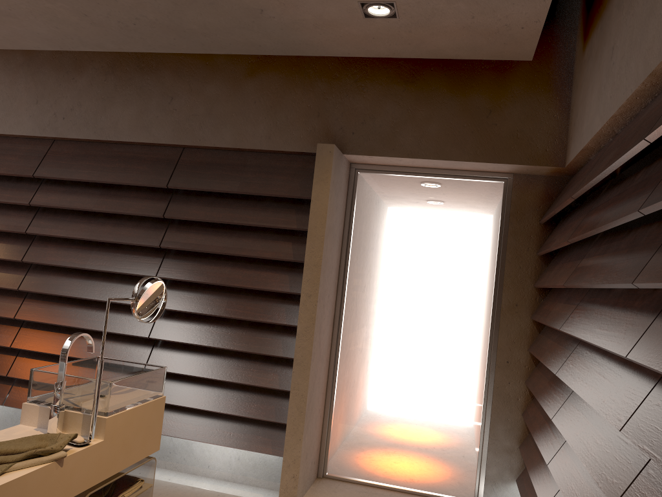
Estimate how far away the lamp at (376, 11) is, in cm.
262.5
